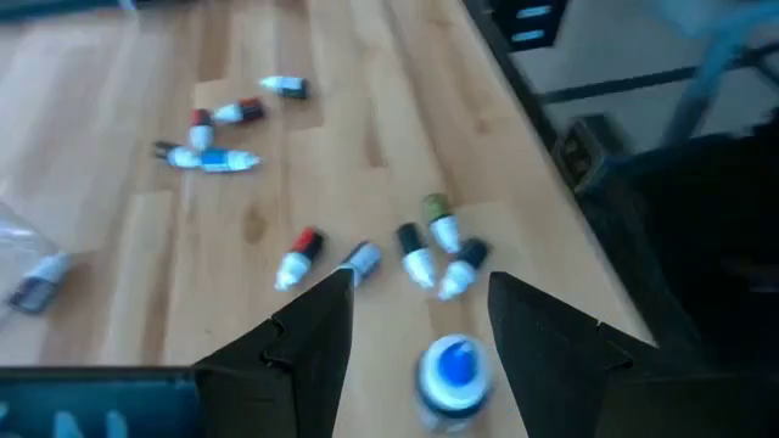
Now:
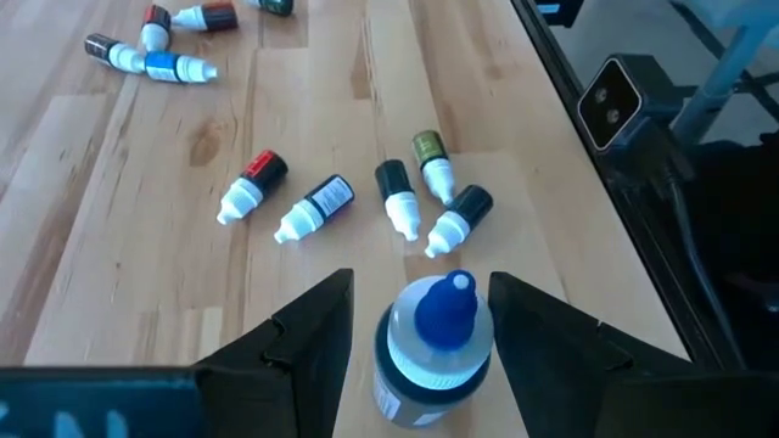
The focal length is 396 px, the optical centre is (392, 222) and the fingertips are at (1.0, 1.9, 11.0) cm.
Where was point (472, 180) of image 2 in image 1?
[474, 230]
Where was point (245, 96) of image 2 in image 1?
[280, 176]
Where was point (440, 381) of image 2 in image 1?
[459, 404]
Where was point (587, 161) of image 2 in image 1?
[569, 198]
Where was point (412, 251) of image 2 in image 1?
[430, 295]
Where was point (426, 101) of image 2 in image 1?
[430, 164]
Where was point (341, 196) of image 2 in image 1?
[371, 258]
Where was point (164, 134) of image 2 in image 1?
[223, 218]
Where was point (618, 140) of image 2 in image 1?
[588, 185]
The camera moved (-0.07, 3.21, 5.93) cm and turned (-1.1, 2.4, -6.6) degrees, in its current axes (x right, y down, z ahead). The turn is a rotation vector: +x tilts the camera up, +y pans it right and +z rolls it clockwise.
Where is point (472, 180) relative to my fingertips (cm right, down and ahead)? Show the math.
Match in image 1: (474, 230)
Lens distortion: small
Corrected for the turn = (474, 230) rotated by (1.1, -2.4, 6.6) degrees = (456, 231)
Parallax in y = 231 - 180 = 51 px
Pixels from centre = 231 - 222 = 9 px
Depth = (focal length * move down - pixels from centre * move ahead) / parallax = (396 * 3.21 - 9 * 5.93) / 51 = (1271.16 - 53.37) / 51 = 1217.79 / 51 = 23.9 cm
Right of the camera = (x - centre x) * depth / focal length = (472 - 392) * 23.9 / 396 = 4.8 cm
Down from the camera = (y - centre y) * depth / focal length = (180 - 222) * 23.9 / 396 = -2.5 cm
From the fingertips = (right, down, depth) - fingertips = (4.8, -2.5, 23.9) - (1.0, 1.9, 11.0) = (3.8, -4.4, 12.9) cm
Is that point where the fingertips would close? no
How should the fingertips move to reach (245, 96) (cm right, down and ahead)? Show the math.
Match in image 1: (280, 176)
Lens distortion: small
Corrected for the turn = (280, 176) rotated by (1.1, -2.4, 6.6) degrees = (268, 154)
Parallax in y = 154 - 96 = 58 px
Pixels from centre = 154 - 222 = -68 px
Depth = (focal length * move down - pixels from centre * move ahead) / parallax = (396 * 3.21 - (-68) * 5.93) / 58 = (1271.16 - (-403.24)) / 58 = 1674.4 / 58 = 28.9 cm
Right of the camera = (x - centre x) * depth / focal length = (245 - 392) * 28.9 / 396 = -10.7 cm
Down from the camera = (y - centre y) * depth / focal length = (96 - 222) * 28.9 / 396 = -9.2 cm
From the fingertips = (right, down, depth) - fingertips = (-10.7, -9.2, 28.9) - (1.0, 1.9, 11.0) = (-11.7, -11.1, 17.9) cm
Is that point where the fingertips would close? no
